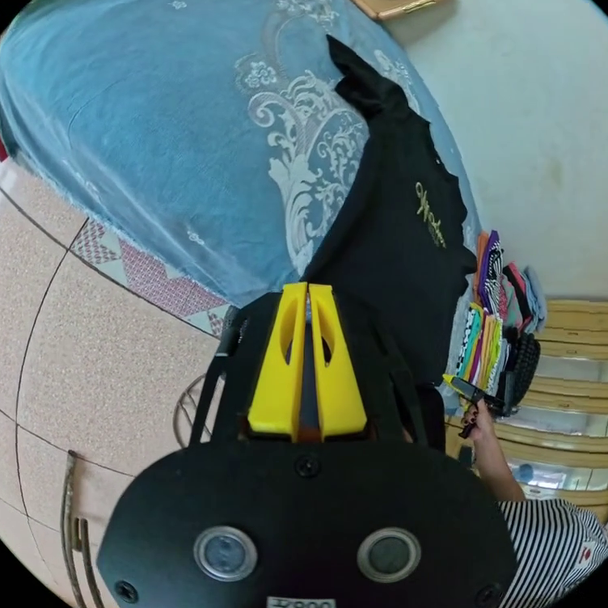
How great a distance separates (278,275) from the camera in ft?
1.152

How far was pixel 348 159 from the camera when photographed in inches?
16.08

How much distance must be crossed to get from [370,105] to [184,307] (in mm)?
1028

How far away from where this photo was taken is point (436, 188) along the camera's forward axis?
2.453 feet

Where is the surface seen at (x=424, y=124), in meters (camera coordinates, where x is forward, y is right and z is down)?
(0.669, 0.488, -0.722)

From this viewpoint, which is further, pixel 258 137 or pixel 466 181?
pixel 466 181

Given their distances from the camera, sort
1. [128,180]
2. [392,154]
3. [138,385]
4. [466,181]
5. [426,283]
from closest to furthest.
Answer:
[128,180], [392,154], [426,283], [138,385], [466,181]

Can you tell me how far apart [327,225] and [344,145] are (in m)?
0.202

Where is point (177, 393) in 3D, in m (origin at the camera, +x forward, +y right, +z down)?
(0.964, -0.615, 0.438)

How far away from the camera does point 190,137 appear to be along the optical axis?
219 mm

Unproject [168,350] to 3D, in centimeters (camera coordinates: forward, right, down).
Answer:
(92.7, -62.0, 21.6)

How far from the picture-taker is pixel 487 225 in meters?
1.458

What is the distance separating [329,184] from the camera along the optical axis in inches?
14.75

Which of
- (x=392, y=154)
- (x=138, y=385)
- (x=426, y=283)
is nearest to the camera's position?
(x=392, y=154)

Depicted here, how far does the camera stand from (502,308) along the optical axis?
5.029 feet

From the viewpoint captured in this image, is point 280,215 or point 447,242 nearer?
point 280,215

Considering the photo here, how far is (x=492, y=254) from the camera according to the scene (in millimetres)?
1236

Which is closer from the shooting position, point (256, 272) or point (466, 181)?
point (256, 272)

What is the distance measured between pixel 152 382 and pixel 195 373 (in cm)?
21.5

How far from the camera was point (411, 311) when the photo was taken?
0.638 meters

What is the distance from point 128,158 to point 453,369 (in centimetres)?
145.9

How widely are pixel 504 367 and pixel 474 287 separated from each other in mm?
688

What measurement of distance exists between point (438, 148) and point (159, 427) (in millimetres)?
1927
